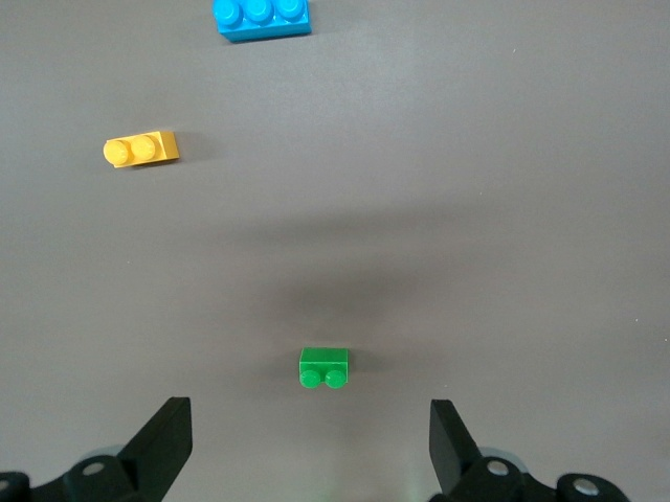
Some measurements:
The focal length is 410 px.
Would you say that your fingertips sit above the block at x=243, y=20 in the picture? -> no
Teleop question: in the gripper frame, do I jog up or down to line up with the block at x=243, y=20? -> up
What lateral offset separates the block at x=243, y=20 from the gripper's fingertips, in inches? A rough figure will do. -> left by 3 inches
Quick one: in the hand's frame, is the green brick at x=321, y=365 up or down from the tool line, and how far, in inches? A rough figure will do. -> down by 4 inches
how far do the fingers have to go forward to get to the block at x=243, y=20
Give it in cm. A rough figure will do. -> 27 centimetres
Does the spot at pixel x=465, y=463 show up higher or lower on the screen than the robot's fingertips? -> lower
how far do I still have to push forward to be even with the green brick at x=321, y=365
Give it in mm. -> 344 millimetres
